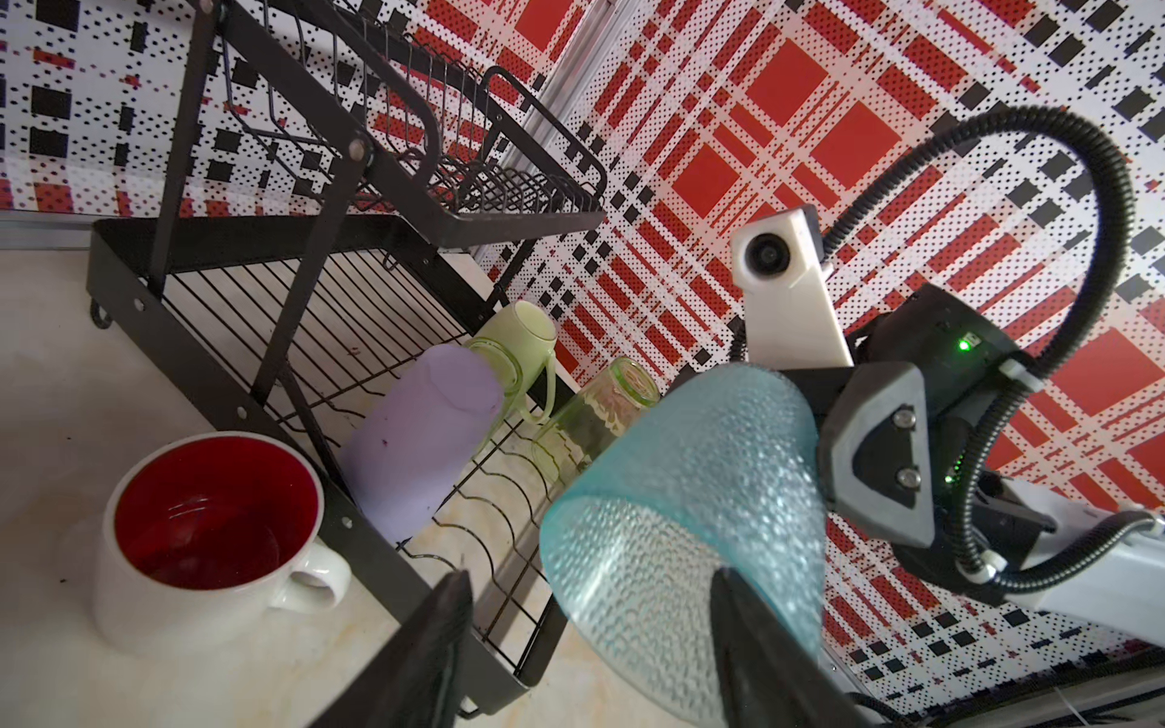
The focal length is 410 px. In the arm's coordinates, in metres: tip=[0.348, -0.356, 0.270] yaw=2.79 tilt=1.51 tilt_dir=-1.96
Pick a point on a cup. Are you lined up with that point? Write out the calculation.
Cup: pixel (519, 327)
Where the gripper would land if lowered straight down: below the image
Gap right in the image ≈ -0.002 m
Gap up in the image ≈ 0.316 m
Image right, in the arm's axes = (cos(yaw), sin(yaw)) = (cos(2.79), sin(2.79)) = (-0.939, 0.344)
Image up, in the arm's axes = (-sin(yaw), cos(yaw)) = (-0.344, -0.939)
Move = gap right · image right + gap up · image up = -0.002 · (-0.939, 0.344) + 0.316 · (-0.344, -0.939) = (-0.107, -0.297) m
New position = tip + move = (0.348, -0.356) + (-0.107, -0.297) = (0.241, -0.653) m
Distance to move = √((-0.107)² + (-0.297)²) = 0.316 m
Lined up (within 0.02 m)? 0.316 ≥ 0.02, so no
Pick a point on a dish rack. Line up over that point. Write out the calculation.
Dish rack: pixel (240, 314)
Where the gripper would land if lowered straight down: below the image
Gap right in the image ≈ -0.211 m
Gap up in the image ≈ 0.268 m
Image right, in the arm's axes = (cos(yaw), sin(yaw)) = (cos(2.79), sin(2.79)) = (-0.939, 0.344)
Image up, in the arm's axes = (-sin(yaw), cos(yaw)) = (-0.344, -0.939)
Move = gap right · image right + gap up · image up = -0.211 · (-0.939, 0.344) + 0.268 · (-0.344, -0.939) = (0.106, -0.324) m
New position = tip + move = (0.348, -0.356) + (0.106, -0.324) = (0.454, -0.680) m
Distance to move = √(0.106² + (-0.324)²) = 0.341 m
Lined up to begin with (within 0.02 m)? 0.341 ≥ 0.02, so no
